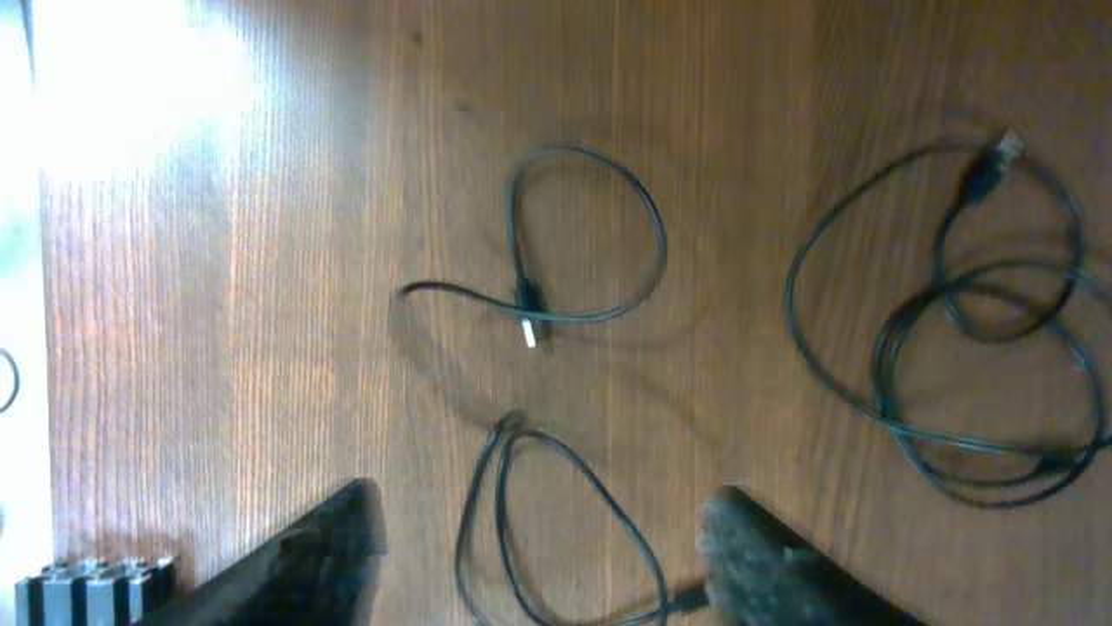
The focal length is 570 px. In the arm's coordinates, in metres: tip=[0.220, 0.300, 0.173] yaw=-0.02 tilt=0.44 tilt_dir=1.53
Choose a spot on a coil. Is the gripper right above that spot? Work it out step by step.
Coil: pixel (975, 348)
Where the gripper would land: (550, 375)
Error right in the image ≈ 0.214 m
Error up in the image ≈ 0.015 m
Image right, in the arm's axes = (cos(yaw), sin(yaw)) = (cos(-0.02), sin(-0.02)) = (1.000, -0.020)
Image up, in the arm's axes = (-sin(yaw), cos(yaw)) = (0.020, 1.000)
Move = error right × image right + error up × image up = 0.214 × (1.000, -0.020) + 0.015 × (0.020, 1.000) = (0.214, 0.011) m
Target = tip + move = (0.220, 0.300) + (0.214, 0.011) = (0.434, 0.311) m
Length of the move = √(0.214² + 0.011²) = 0.214 m
Lined up (within 0.02 m)? 0.214 ≥ 0.02, so no
